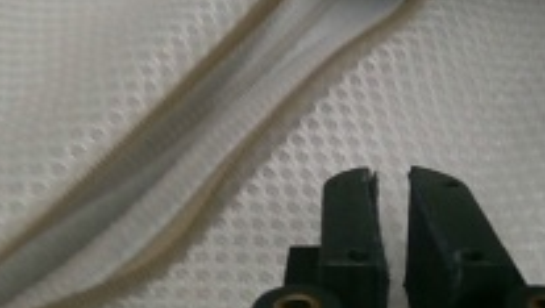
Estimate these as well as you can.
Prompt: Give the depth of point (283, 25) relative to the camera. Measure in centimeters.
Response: The camera is 14.9 centimeters from point (283, 25).

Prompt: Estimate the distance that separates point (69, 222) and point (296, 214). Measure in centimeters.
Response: Close to 4.6 centimeters.

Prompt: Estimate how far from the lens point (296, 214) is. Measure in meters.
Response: 0.110 meters.

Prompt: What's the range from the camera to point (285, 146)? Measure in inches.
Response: Maybe 5.2 inches.

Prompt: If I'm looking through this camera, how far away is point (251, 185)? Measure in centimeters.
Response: Around 12.1 centimeters.

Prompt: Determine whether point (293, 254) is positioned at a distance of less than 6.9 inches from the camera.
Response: yes

